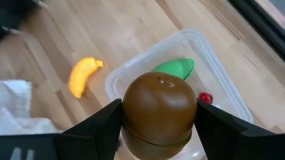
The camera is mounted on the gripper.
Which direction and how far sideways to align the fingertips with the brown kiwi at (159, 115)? left: 0.3 cm
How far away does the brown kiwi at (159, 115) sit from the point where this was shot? 8.1 cm
